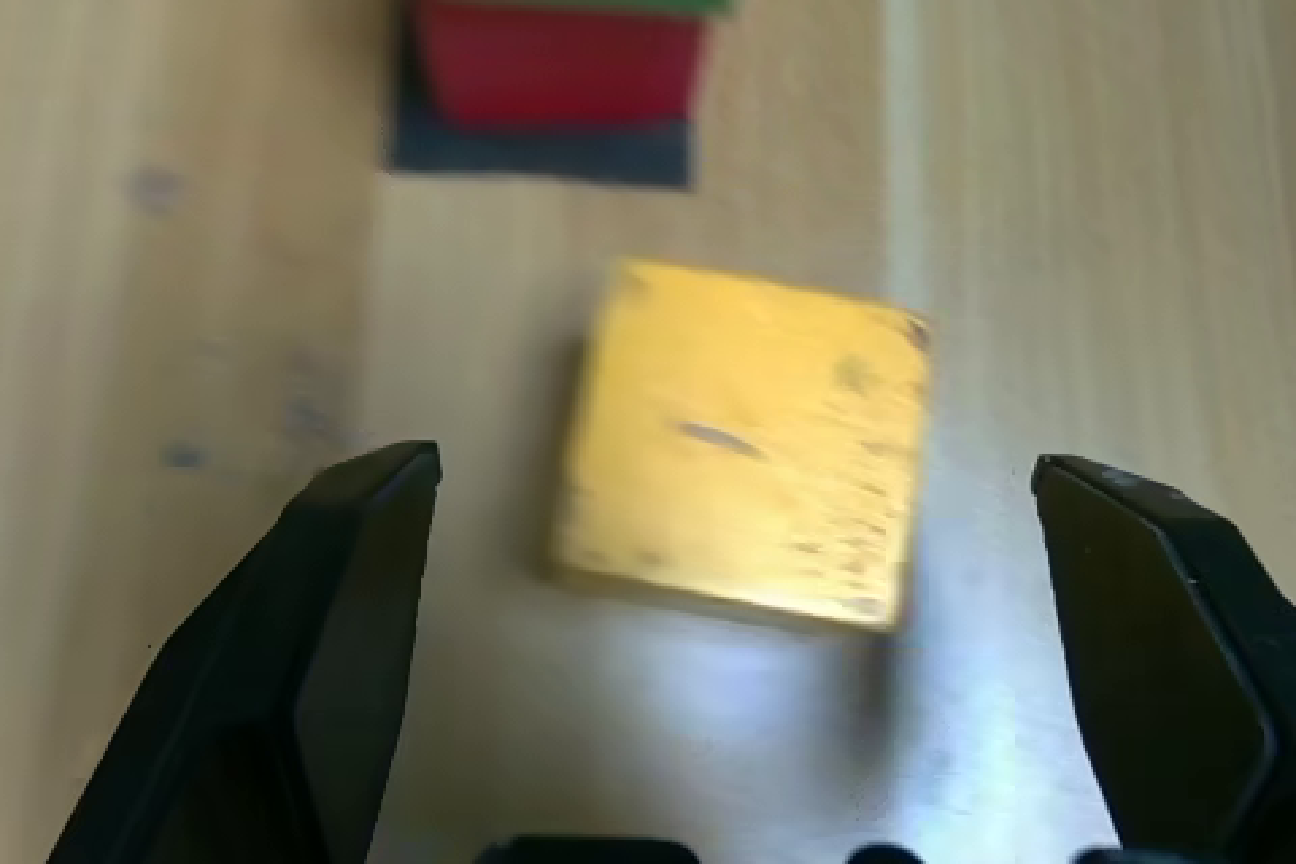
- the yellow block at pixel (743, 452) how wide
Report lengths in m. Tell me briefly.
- The yellow block at pixel (743, 452) is roughly 0.037 m across.
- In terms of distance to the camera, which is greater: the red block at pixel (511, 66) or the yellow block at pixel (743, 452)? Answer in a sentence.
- Measured from the camera, the farther of the red block at pixel (511, 66) and the yellow block at pixel (743, 452) is the red block.
